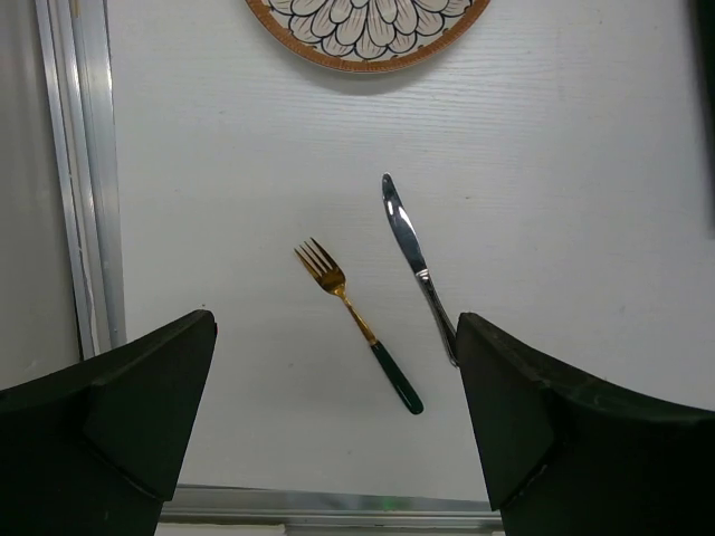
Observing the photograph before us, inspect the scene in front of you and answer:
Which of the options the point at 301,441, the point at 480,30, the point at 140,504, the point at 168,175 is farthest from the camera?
the point at 301,441

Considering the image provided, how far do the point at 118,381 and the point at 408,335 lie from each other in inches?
12.83

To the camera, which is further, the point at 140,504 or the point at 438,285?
the point at 438,285

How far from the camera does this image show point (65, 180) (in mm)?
410

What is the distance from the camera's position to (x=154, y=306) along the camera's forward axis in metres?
0.401

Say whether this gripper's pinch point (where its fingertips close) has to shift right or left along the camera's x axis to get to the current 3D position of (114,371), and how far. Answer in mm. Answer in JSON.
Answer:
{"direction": "left", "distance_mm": 44}

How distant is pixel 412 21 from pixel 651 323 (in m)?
0.330

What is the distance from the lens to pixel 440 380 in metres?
0.405

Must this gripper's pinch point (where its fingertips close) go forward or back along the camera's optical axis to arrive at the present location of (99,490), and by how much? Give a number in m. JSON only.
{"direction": "back", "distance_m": 0.065}

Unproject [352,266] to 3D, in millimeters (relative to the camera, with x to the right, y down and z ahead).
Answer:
(3, -5, 387)

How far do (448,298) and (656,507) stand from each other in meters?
0.338

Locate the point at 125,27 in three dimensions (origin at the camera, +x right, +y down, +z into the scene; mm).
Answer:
(-183, -201, 355)

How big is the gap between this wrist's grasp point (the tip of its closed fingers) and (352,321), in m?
0.249

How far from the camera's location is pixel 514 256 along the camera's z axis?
38.1 cm

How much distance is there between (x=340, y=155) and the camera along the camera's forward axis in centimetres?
36.9

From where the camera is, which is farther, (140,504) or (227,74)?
(227,74)

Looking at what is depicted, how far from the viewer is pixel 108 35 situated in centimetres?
35.9

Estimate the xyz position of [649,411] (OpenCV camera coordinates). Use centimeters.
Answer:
(4.5, 2.1, 6.6)

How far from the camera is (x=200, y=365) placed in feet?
0.455

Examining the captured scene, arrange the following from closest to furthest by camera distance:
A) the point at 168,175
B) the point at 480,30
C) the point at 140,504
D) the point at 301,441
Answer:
the point at 140,504
the point at 480,30
the point at 168,175
the point at 301,441

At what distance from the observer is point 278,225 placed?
1.253ft

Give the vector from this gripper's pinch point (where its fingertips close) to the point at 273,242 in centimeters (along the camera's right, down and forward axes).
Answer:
(-6.1, -4.2, 23.6)

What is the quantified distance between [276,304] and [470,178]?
0.662 ft

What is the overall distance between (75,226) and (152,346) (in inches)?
15.19

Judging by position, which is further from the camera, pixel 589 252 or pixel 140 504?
pixel 589 252

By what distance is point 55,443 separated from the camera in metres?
0.071

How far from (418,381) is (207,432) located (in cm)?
21.0
